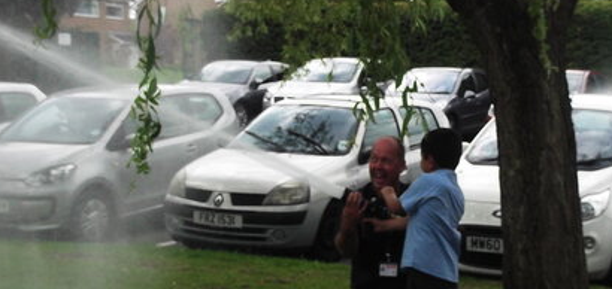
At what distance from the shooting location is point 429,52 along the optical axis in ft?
106

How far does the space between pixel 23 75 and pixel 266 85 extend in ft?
16.6

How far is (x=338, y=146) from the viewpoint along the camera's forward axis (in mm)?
11019

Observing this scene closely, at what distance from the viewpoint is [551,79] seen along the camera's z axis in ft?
20.1

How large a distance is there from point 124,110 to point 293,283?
3.85 metres

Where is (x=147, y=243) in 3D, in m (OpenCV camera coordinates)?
(-1.68, 1.05, 11.32)

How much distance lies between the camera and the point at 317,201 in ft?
33.2

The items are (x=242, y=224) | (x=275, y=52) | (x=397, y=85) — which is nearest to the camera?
(x=397, y=85)

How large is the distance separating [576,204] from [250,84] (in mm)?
17825

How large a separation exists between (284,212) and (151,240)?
7.18ft

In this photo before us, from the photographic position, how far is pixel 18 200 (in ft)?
35.3

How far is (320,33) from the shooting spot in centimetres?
671

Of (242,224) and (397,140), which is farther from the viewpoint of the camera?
(242,224)

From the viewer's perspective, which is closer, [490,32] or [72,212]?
[490,32]

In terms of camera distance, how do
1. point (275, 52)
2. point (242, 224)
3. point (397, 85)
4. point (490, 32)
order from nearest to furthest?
point (397, 85)
point (490, 32)
point (242, 224)
point (275, 52)

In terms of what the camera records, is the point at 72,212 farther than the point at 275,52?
No

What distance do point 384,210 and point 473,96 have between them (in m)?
16.5

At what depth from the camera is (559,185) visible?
6099 mm

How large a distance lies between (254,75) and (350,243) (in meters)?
19.2

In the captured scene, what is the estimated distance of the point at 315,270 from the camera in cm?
932

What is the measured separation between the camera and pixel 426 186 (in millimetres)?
5289

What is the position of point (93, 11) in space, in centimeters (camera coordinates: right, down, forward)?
(-388, -244, 1953)

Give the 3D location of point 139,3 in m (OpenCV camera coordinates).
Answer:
(-0.72, -0.61, 4.62)
